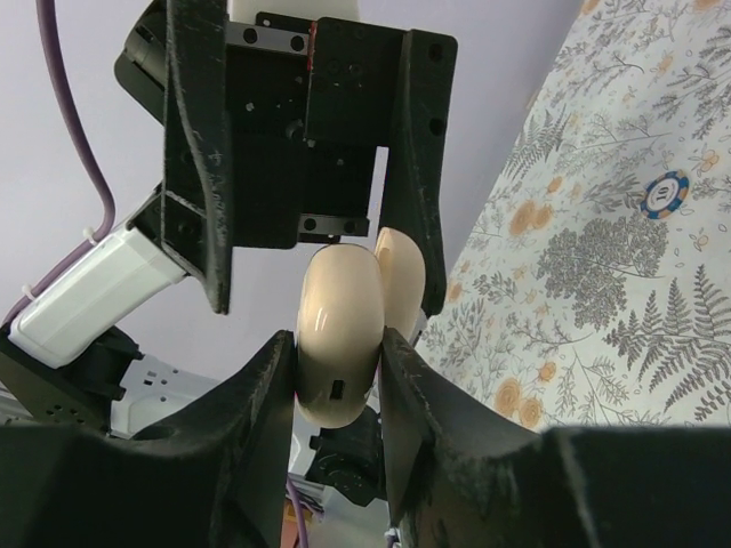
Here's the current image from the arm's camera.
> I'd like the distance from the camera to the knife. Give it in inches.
Knife not visible.
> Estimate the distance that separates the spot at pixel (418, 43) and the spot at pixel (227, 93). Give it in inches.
3.2 inches.
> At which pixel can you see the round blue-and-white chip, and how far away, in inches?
(663, 198), 15.6 inches
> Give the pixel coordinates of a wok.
No wok in view.
